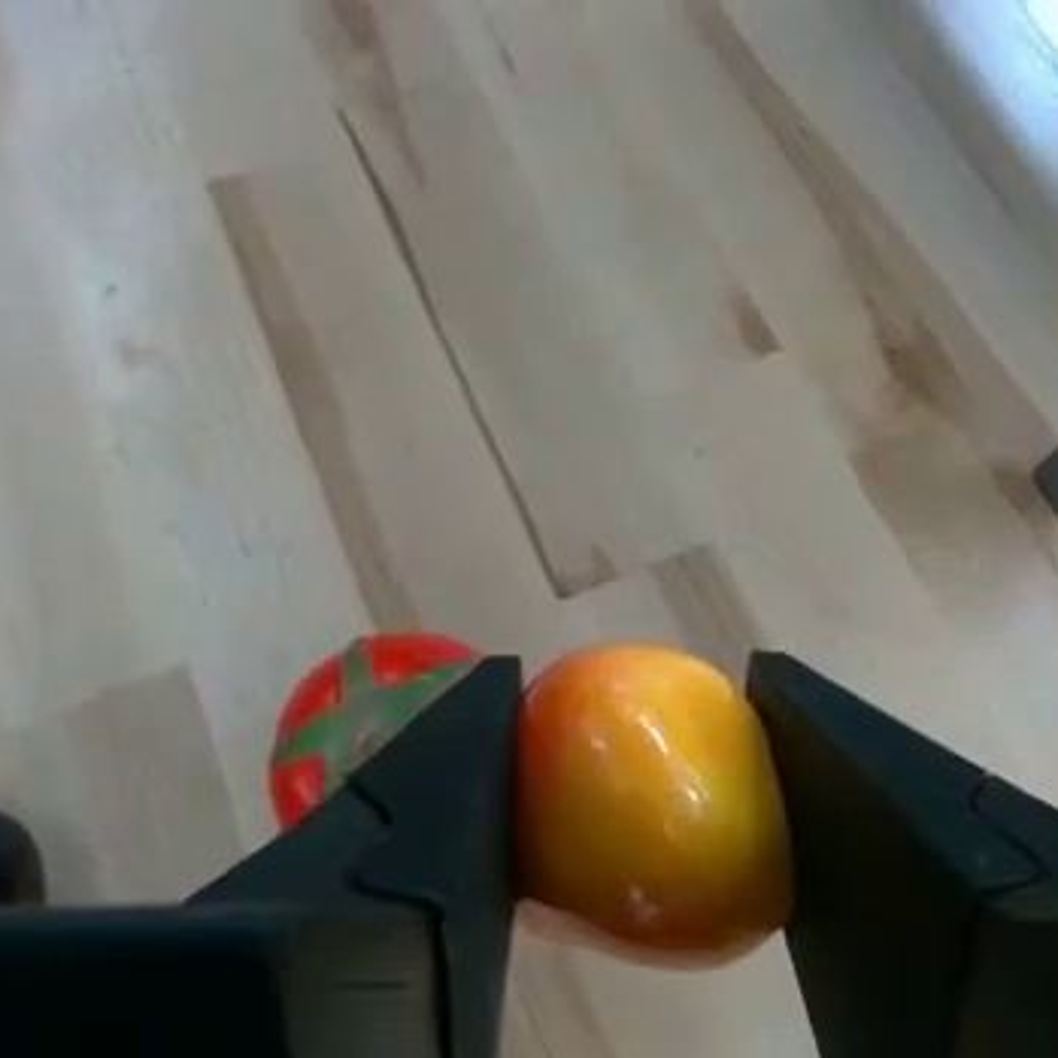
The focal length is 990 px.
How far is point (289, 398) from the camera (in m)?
0.260
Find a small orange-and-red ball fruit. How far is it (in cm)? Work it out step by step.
Pixel: (650, 829)
Opposite edges: (653, 647), (653, 959)
Size in the image = 959 − 647 = 312 px
Real size ≈ 2.8 cm
Depth = focal length × real size ÷ size in the image = 990 × 2.8 ÷ 312 = 8.9 cm
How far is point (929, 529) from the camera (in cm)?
25.8
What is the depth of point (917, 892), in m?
0.067
